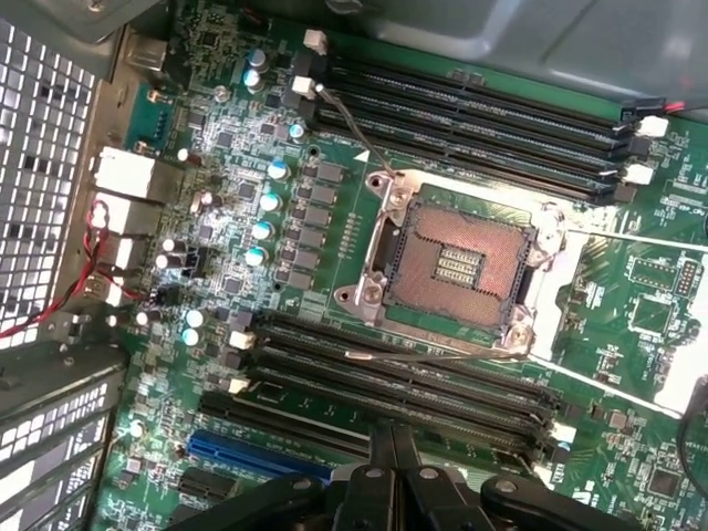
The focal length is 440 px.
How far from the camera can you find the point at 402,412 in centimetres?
20.8

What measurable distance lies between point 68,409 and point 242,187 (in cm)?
12.2

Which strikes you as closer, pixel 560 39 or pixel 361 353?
pixel 560 39

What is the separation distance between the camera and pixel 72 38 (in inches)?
6.14

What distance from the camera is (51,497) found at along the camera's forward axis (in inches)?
7.40

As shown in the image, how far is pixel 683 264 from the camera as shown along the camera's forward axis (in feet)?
0.650

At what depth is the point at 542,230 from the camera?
20.0cm

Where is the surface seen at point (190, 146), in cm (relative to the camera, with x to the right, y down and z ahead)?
(-7.9, -6.0, 21.1)

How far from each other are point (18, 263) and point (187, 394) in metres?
0.095

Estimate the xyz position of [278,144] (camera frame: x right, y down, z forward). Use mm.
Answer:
(-36, -61, 208)

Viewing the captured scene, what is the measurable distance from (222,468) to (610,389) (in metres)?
0.191

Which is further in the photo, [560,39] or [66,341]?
[66,341]

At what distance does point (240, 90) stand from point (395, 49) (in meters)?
0.076

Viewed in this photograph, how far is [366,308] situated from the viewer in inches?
8.15

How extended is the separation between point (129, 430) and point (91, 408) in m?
0.028

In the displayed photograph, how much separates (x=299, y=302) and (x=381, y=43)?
5.03 inches

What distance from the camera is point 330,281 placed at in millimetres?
209

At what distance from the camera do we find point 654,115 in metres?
0.186

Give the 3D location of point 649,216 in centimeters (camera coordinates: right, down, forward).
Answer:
(13.7, -2.5, 19.8)

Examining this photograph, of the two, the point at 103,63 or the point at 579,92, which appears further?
the point at 579,92

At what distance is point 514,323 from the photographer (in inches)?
7.95
